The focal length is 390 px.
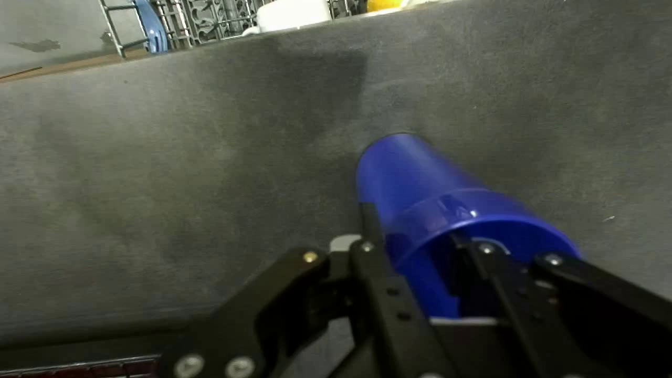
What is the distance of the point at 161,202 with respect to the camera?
0.986ft

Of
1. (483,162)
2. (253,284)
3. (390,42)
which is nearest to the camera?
(253,284)

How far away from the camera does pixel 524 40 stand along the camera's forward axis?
25.3cm

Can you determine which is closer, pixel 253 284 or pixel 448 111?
pixel 253 284

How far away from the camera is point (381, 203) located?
0.192 m

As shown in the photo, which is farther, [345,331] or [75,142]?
[345,331]

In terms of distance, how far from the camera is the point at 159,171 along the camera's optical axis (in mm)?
288

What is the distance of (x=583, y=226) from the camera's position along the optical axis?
325 millimetres

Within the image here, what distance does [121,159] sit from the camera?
0.283 meters

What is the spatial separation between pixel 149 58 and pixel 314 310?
216 millimetres

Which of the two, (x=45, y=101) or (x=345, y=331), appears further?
(x=345, y=331)

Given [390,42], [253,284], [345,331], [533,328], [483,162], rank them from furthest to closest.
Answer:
[345,331] > [483,162] > [390,42] > [253,284] > [533,328]

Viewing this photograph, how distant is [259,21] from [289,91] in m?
0.200

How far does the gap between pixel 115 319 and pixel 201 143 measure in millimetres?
195

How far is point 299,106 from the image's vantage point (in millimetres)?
270

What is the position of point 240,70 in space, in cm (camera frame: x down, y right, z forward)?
(-8.0, -6.4, 25.7)

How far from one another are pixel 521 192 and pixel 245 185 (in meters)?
0.218

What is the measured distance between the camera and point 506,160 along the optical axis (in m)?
0.294

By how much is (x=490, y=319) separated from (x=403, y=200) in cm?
8.5

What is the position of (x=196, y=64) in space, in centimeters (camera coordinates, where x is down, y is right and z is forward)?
(-8.3, -9.2, 25.5)

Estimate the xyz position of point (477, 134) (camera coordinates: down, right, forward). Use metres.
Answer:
(-0.040, 0.104, 0.284)

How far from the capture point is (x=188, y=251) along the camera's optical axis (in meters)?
0.323

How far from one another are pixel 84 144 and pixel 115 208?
0.054m
